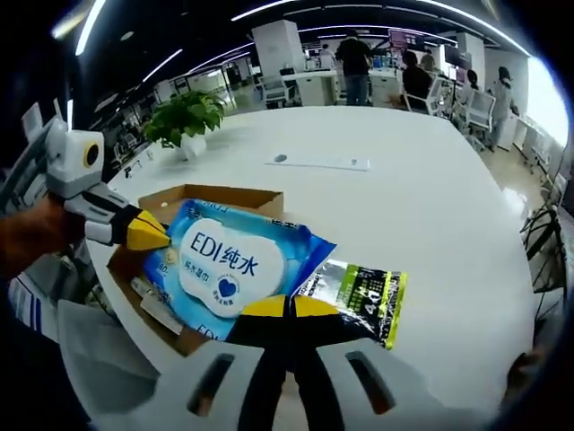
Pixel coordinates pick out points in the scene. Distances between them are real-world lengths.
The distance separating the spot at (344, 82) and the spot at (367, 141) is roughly 2.4 m.
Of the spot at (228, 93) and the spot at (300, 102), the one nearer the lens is the spot at (300, 102).
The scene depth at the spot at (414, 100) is 1.6 m.
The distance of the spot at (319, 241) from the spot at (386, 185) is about 0.3 m.
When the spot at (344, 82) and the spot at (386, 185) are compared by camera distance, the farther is the spot at (344, 82).
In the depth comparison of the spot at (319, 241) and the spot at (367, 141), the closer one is the spot at (319, 241).
